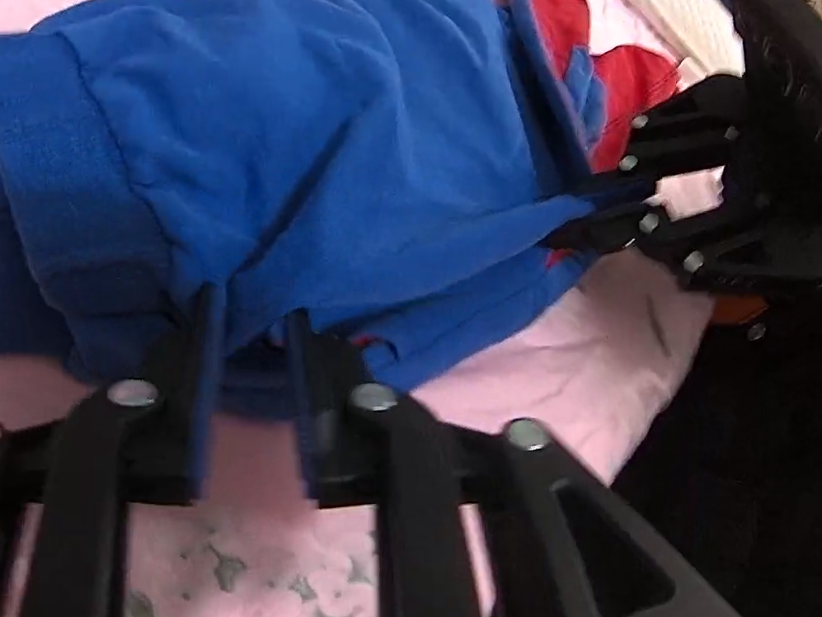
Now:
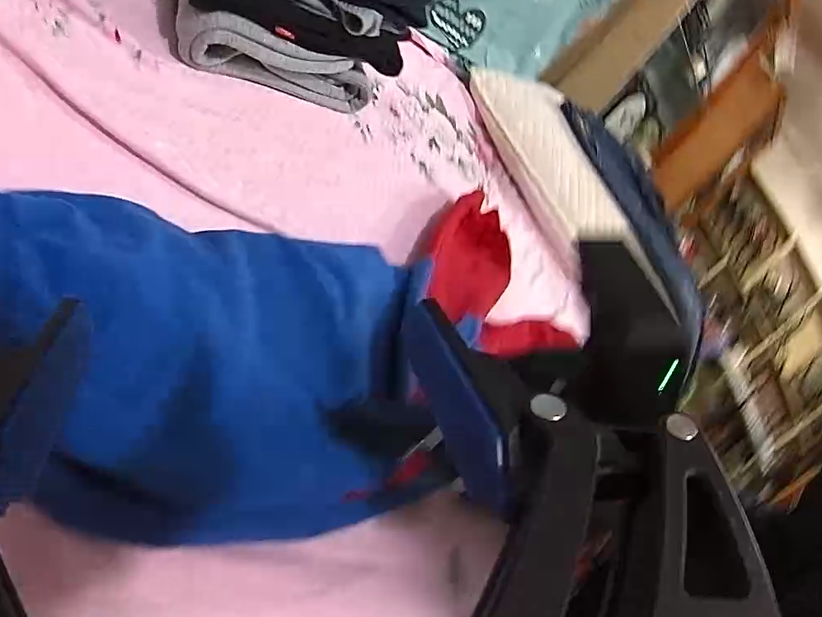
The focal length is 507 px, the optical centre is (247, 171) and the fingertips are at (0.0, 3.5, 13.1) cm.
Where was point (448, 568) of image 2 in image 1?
[651, 327]
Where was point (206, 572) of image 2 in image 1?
[448, 401]
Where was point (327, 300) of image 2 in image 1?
[455, 42]
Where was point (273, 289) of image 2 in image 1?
[398, 38]
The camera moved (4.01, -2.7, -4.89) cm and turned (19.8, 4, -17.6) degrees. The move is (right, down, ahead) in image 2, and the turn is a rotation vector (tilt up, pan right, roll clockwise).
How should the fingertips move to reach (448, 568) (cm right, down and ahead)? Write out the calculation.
In image 1: (651, 327)
Lens distortion: too large to triangulate
Depth ≈ 21.2 cm
Right of the camera ≈ 11.8 cm
Down from the camera ≈ 23.4 cm
From the fingertips = (right, down, depth) - fingertips = (11.8, 23.4, 21.2) - (0.0, 3.5, 13.1) = (11.8, 19.9, 8.1) cm
Between the fingers? no
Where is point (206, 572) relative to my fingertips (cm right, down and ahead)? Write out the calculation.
In image 1: (448, 401)
Lens distortion: too large to triangulate
Depth ≈ 16.5 cm
Right of the camera ≈ -1.7 cm
Down from the camera ≈ 17.0 cm
From the fingertips = (right, down, depth) - fingertips = (-1.7, 17.0, 16.5) - (0.0, 3.5, 13.1) = (-1.7, 13.5, 3.4) cm
Between the fingers? no
